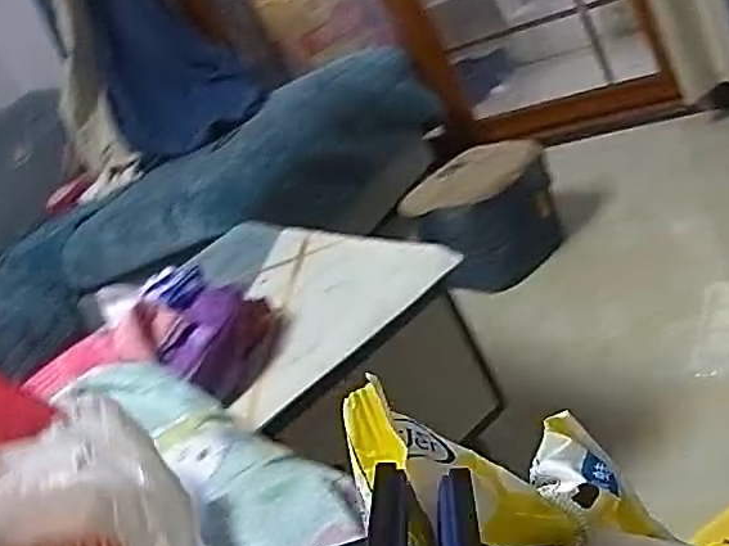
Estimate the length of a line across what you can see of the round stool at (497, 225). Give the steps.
Actual span ≈ 32.4 cm
Opposite edges: (440, 168), (539, 267)
Apparent span = √((539 − 440)² + (267 − 168)²) = 140 px
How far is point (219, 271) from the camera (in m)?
1.315
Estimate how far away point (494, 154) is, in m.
1.802
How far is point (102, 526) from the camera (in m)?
0.186
